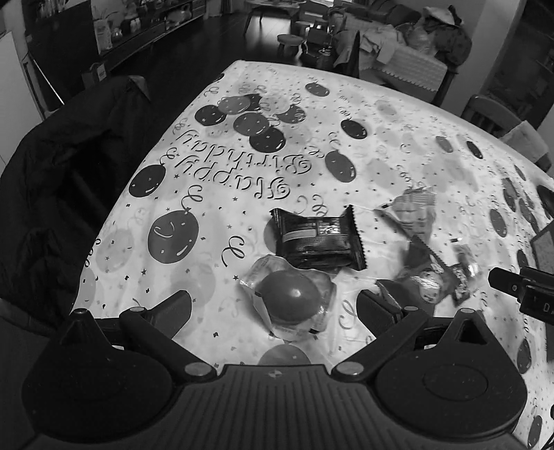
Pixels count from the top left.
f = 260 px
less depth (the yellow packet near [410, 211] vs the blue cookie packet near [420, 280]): the blue cookie packet
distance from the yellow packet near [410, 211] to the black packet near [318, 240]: 0.105 m
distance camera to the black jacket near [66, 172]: 0.284 m
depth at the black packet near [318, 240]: 0.200 m
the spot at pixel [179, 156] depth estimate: 0.263 m
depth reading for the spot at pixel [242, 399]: 0.049 m
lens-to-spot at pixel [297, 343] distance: 0.178 m
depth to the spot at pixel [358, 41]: 1.393 m
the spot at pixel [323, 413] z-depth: 0.044 m
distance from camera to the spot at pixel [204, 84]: 1.710 m
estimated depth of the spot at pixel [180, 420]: 0.040 m
